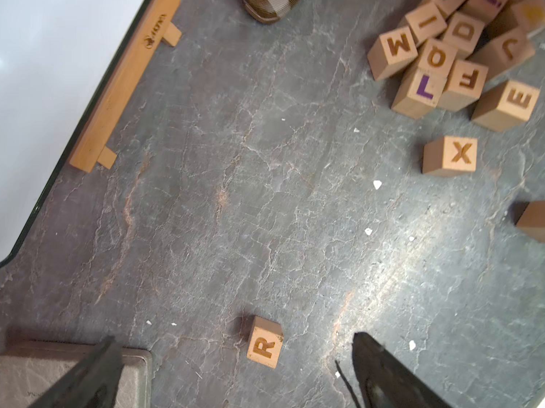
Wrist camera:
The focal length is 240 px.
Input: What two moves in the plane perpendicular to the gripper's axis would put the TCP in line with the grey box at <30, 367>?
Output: To center the grey box at <30, 367> on the tool axis, the gripper moves 21.4 cm to the left and 16.5 cm down.
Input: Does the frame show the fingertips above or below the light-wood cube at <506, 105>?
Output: The fingertips appear below the light-wood cube at <506, 105> in the frame.
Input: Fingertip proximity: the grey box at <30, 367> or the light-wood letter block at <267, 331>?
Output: Pretty sure it's the light-wood letter block.
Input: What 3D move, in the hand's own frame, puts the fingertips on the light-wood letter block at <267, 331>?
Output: Go 3.0 cm to the right, 12.1 cm down and 10.0 cm forward.
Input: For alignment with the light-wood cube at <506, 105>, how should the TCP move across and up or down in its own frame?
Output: The alignment correction needed for the light-wood cube at <506, 105> in gripper coordinates is 25.7 cm to the right and 6.6 cm up.
